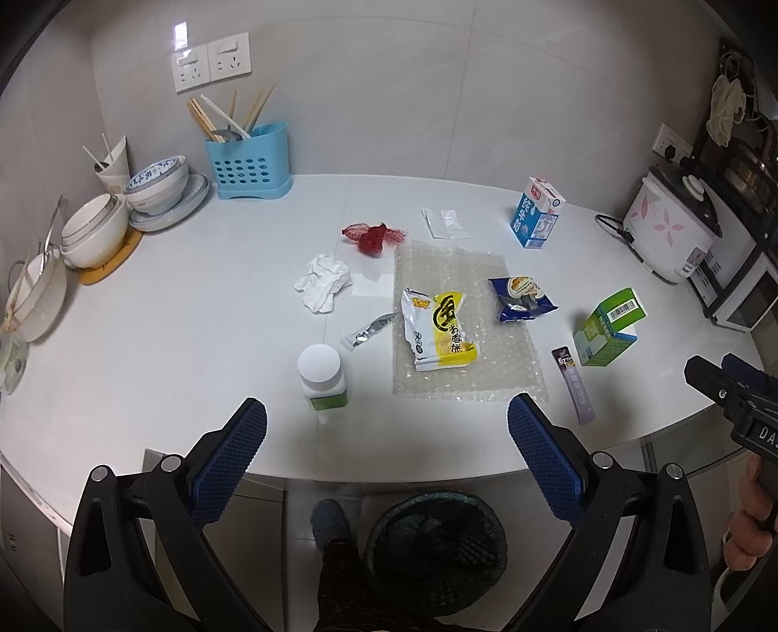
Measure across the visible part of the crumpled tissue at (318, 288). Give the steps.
Real size ≈ 6.8 cm
Edges: (305, 306), (339, 260)
Size in the image = √((339 - 305)² + (306 - 260)²) = 57 px
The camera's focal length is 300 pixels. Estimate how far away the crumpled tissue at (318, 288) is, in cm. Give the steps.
Depth = focal length × real size / size in the image = 300 × 6.8 / 57 = 35.8 cm
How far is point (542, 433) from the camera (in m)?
0.080
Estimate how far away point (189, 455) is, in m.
0.067
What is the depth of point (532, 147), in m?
0.491
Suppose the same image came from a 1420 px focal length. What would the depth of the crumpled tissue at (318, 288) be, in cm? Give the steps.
Depth = focal length × real size / size in the image = 1420 × 6.8 / 57 = 169.4 cm
